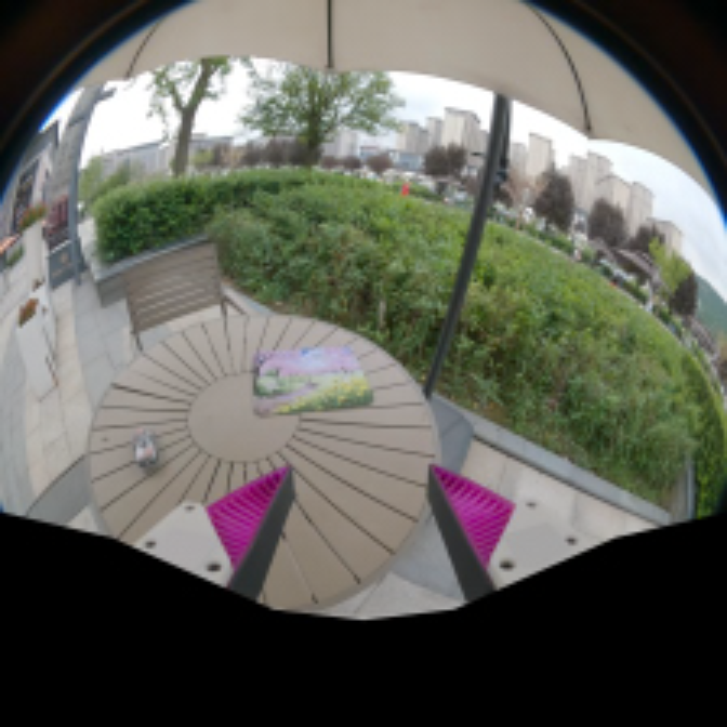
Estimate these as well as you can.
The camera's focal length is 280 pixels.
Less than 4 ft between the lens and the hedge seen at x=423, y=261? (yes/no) No.
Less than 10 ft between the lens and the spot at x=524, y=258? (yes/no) Yes.
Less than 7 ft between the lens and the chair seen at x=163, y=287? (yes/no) Yes.
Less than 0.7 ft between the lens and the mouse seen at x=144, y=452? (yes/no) No.
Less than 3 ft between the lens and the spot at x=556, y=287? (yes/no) No.
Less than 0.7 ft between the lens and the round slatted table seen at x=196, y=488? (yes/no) No.
